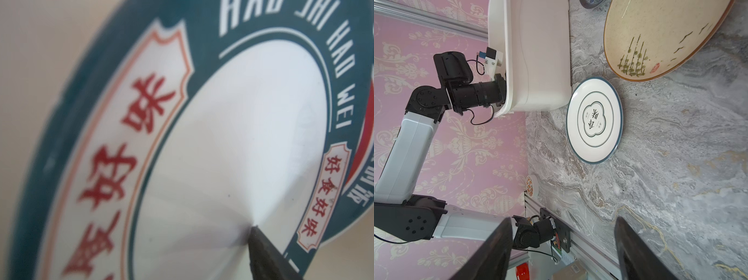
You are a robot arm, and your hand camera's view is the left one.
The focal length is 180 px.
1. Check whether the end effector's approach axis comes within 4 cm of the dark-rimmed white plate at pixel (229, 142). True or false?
False.
